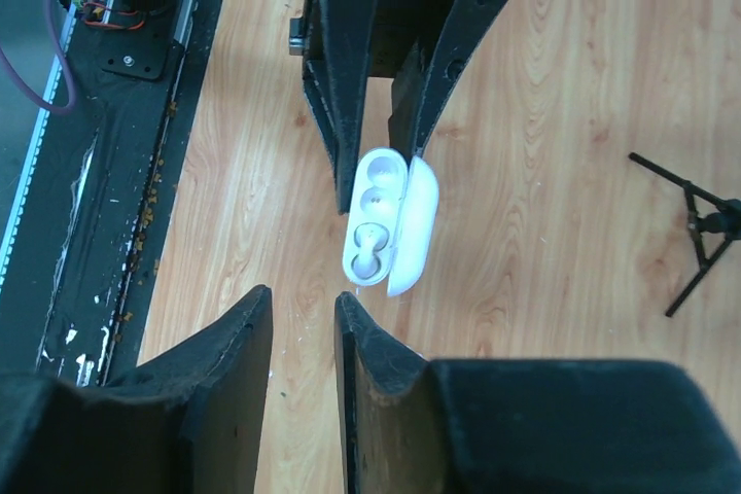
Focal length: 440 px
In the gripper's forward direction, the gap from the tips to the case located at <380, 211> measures 0.062 meters.
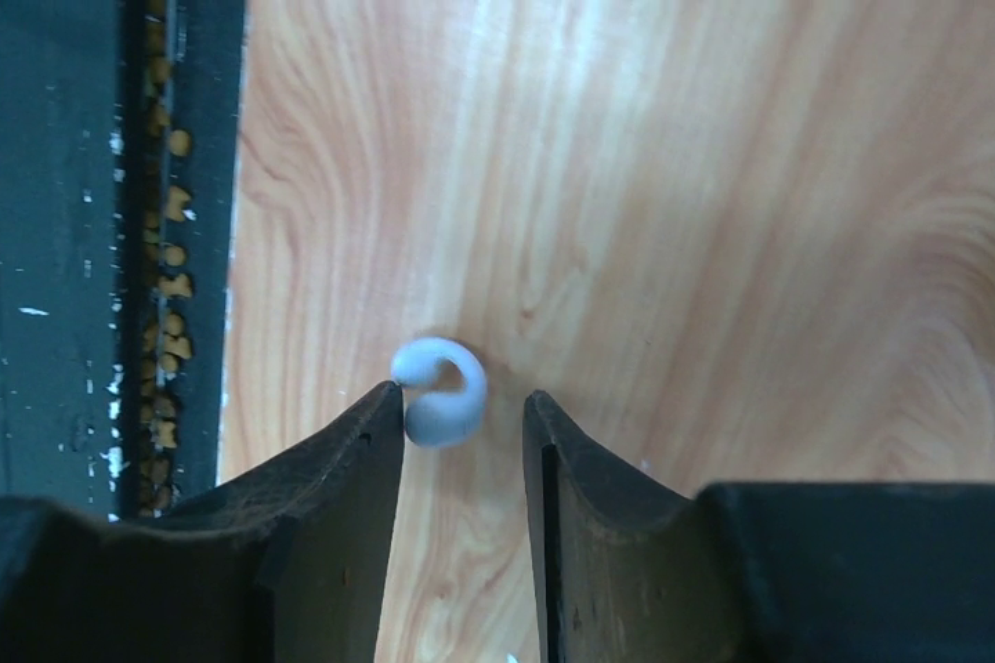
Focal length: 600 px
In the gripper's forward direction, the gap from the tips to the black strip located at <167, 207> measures 0.057 meters.
